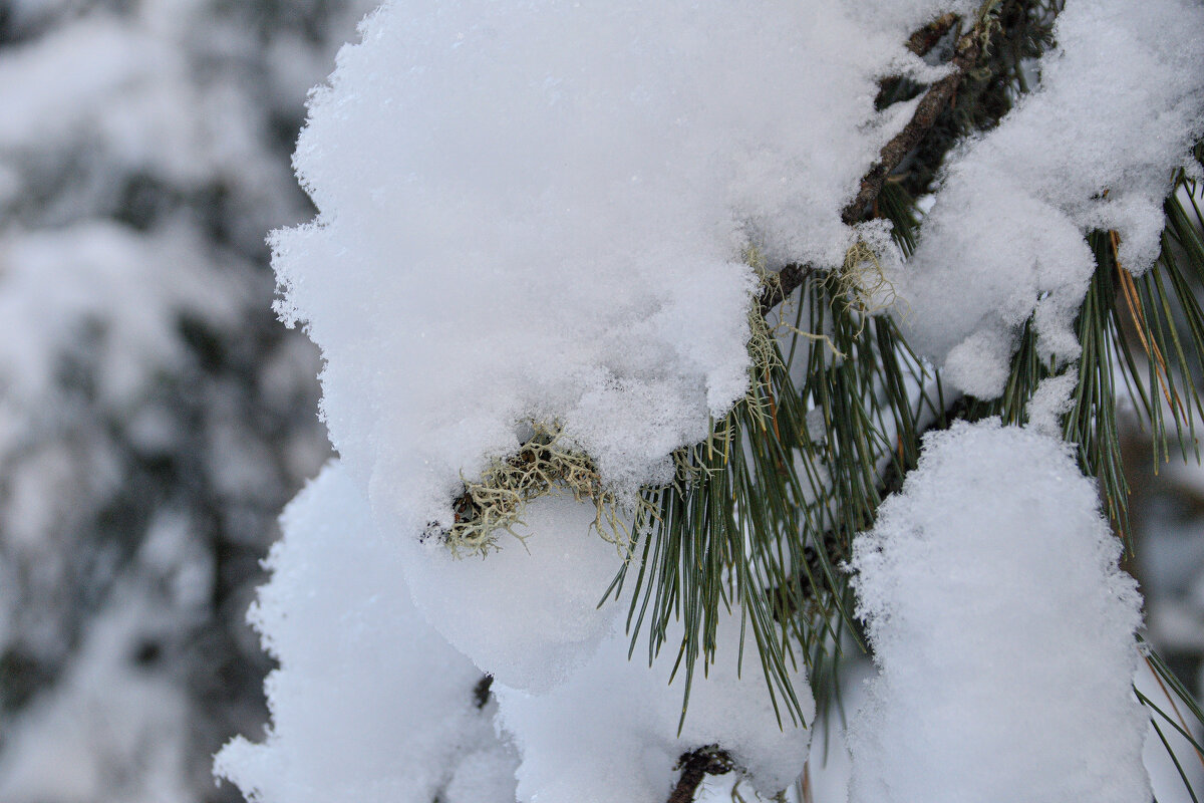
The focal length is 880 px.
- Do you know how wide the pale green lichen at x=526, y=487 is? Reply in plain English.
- Best guess: 43 millimetres.
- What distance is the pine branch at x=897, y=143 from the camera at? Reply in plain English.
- Somewhere near 292 millimetres.
